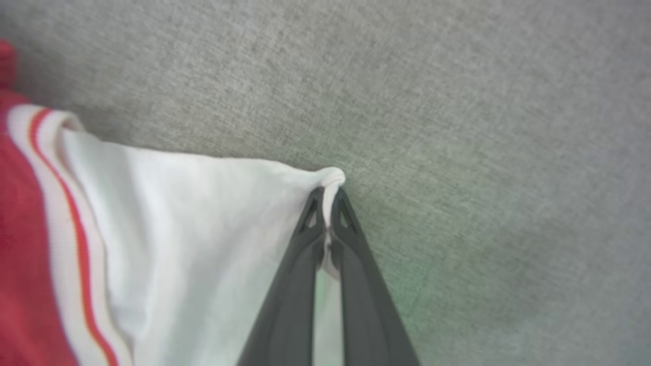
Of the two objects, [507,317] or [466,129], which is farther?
[507,317]

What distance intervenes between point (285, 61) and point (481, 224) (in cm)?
8.9

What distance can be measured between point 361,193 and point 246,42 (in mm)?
56

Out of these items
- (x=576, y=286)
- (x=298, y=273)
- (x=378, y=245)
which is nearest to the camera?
(x=298, y=273)

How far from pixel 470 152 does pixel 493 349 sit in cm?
9.8

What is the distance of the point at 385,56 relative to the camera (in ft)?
0.238

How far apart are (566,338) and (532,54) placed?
14.3 centimetres

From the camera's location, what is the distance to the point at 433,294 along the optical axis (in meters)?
0.097

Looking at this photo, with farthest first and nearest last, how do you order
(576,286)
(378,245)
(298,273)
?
(576,286), (378,245), (298,273)

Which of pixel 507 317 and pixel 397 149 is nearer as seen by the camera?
pixel 397 149

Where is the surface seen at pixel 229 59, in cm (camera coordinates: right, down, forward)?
(-2.6, -3.3, 6.7)

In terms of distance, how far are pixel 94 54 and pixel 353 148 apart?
2.95 inches

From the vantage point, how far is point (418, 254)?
9.1 cm

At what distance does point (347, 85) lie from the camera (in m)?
0.073

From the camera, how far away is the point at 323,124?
0.074m

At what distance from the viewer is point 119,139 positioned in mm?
69

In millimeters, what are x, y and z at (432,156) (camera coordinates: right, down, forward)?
(36, -8, 82)

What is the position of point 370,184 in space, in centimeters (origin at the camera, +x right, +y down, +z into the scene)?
(1.5, 0.2, 8.1)

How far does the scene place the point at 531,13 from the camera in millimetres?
77

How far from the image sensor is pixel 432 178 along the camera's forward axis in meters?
0.084

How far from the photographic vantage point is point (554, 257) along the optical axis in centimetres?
10.3

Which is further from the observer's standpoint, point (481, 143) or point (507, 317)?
point (507, 317)

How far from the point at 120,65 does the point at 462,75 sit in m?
0.099
